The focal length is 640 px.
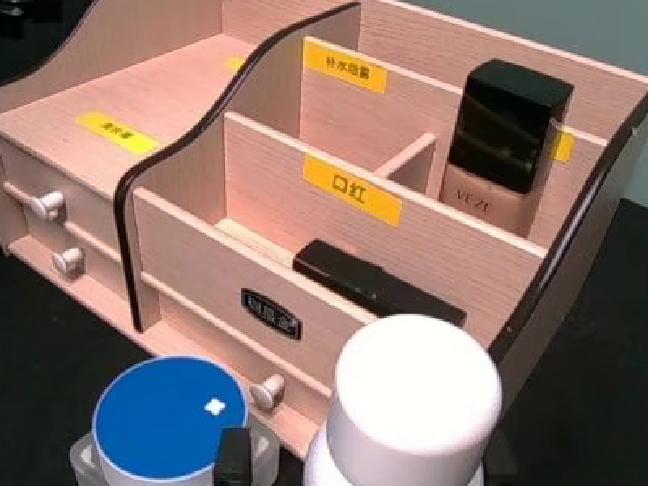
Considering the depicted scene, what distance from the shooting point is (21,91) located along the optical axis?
1.080 ft

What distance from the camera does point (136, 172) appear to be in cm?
27.0

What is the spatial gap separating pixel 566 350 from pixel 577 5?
0.809 feet

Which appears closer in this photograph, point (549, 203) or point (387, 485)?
point (387, 485)

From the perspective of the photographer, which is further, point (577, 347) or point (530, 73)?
point (577, 347)

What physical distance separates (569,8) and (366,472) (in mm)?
407

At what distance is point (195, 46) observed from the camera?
409mm

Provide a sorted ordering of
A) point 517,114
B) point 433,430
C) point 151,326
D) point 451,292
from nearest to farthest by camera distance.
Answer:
point 433,430
point 517,114
point 451,292
point 151,326

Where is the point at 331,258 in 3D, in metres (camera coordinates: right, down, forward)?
(0.003, 0.007, 0.282)

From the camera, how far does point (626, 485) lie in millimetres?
275

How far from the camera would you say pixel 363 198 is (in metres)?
0.267

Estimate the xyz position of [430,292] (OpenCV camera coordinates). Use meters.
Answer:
(0.045, 0.021, 0.269)

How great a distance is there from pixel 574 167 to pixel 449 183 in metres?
0.052

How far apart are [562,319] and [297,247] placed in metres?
0.155

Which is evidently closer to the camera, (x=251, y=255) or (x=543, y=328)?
(x=251, y=255)

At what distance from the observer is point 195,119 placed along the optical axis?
13.20 inches

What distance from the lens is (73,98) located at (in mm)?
344

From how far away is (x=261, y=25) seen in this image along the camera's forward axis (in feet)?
1.331

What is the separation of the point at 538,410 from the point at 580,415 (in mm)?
21

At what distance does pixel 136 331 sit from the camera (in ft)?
1.041

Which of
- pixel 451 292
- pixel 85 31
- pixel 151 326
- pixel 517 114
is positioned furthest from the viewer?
pixel 85 31

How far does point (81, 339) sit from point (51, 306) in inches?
1.21

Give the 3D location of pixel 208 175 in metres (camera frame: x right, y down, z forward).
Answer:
(-0.055, -0.032, 0.306)
